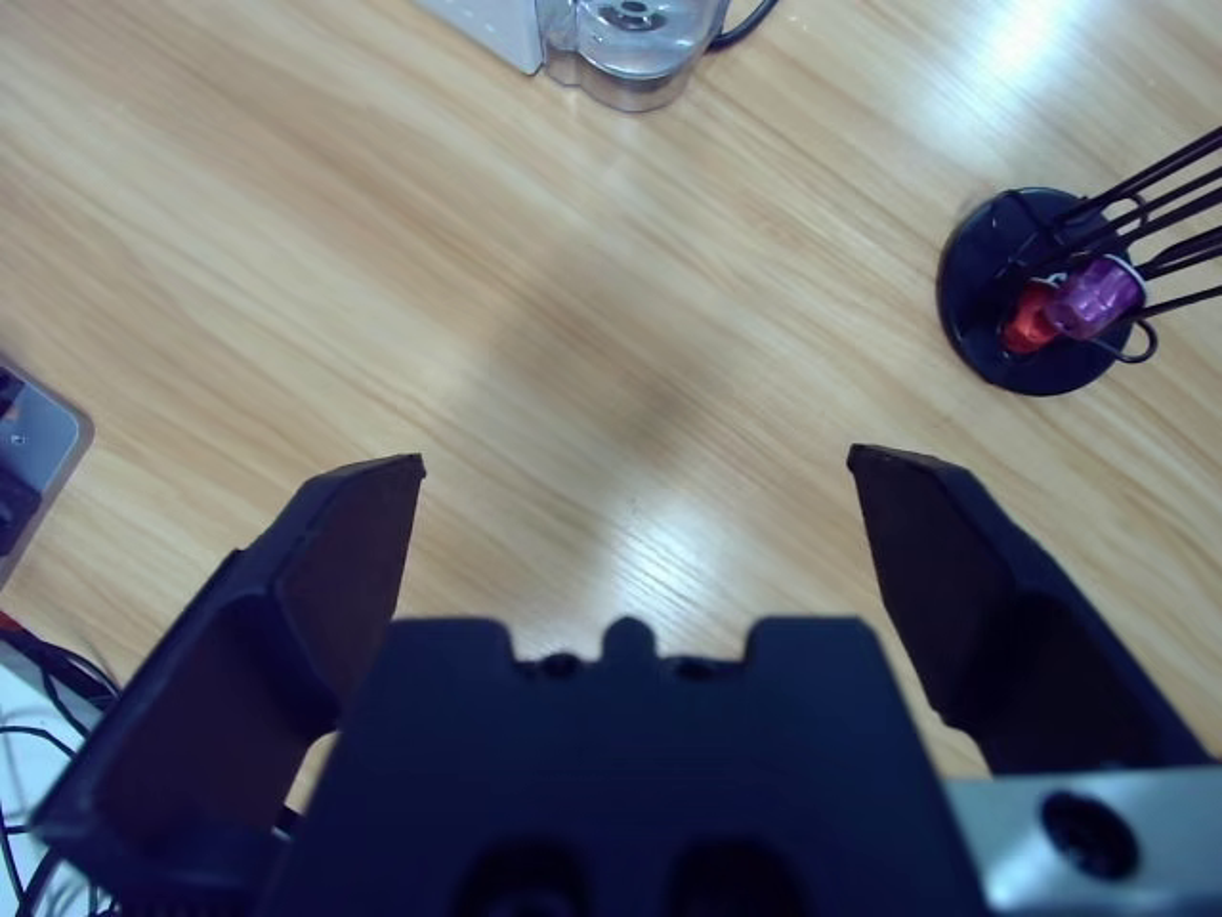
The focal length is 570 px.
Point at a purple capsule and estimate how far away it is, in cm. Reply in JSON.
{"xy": [1104, 291], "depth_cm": 23.5}
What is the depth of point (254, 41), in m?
0.283
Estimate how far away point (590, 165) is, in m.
0.294
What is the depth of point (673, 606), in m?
0.302
